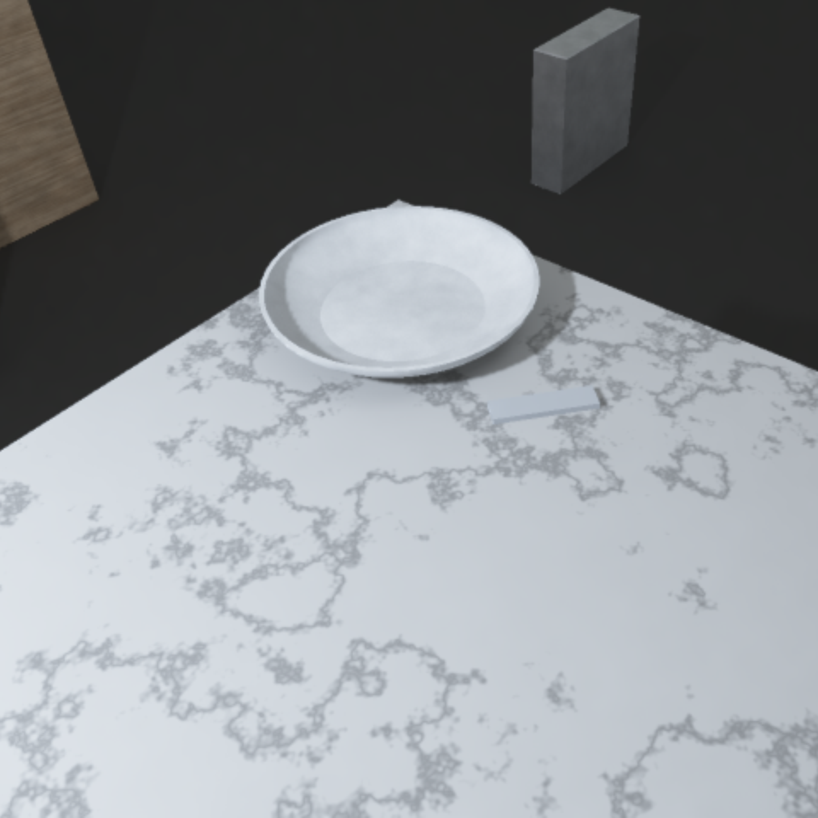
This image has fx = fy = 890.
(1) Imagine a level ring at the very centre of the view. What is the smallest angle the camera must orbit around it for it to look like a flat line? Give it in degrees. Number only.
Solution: 43
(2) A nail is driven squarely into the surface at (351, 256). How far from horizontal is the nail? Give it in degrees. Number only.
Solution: 66
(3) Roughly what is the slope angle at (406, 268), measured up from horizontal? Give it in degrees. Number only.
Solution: 1
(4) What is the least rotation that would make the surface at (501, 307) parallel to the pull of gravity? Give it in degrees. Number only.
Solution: 67
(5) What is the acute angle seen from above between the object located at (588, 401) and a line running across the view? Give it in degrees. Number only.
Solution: 8
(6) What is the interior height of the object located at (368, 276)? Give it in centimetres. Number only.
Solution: 3.2
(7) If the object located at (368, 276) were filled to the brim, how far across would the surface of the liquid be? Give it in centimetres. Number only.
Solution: 24.3
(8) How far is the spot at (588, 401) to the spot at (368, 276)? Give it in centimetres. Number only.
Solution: 27.0
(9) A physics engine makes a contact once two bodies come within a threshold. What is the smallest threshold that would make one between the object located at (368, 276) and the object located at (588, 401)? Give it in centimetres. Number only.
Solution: 3.6
